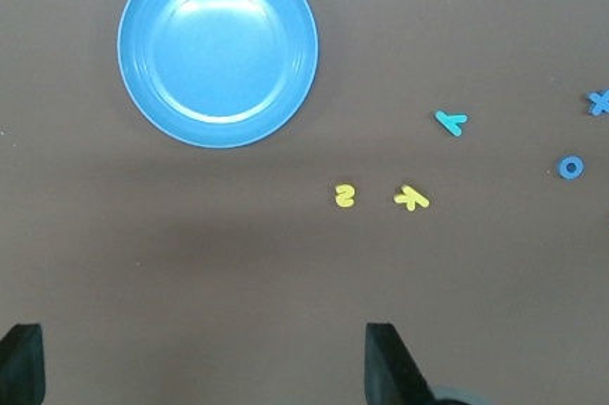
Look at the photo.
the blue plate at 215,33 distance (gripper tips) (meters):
0.42
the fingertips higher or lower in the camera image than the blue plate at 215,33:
lower
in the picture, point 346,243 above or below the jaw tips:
above
